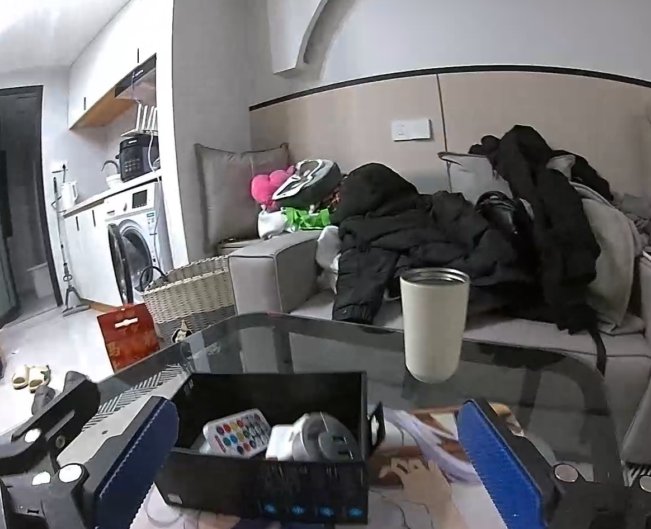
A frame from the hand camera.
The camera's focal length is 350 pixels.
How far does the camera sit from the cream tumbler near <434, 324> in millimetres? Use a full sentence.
Relative to the camera, the cream tumbler near <434, 324> sits at a depth of 374 mm.
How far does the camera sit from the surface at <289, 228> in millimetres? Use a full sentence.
Relative to the camera, the surface at <289, 228> sits at a depth of 1372 mm.
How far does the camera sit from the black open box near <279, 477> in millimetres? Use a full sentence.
Relative to the camera, the black open box near <279, 477> sits at a depth of 195 mm.
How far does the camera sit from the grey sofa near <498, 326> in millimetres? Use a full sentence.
Relative to the camera, the grey sofa near <498, 326> sits at a depth of 728 mm.
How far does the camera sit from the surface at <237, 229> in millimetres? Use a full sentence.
Relative to the camera, the surface at <237, 229> sits at a depth of 1553 mm.
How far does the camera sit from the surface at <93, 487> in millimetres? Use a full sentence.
Relative to the camera, the surface at <93, 487> sits at a depth of 52 mm.
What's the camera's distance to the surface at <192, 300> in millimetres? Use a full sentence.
Seen from the camera, the surface at <192, 300> lies at a depth of 1164 mm.
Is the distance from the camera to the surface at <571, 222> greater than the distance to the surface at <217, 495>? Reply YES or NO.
YES
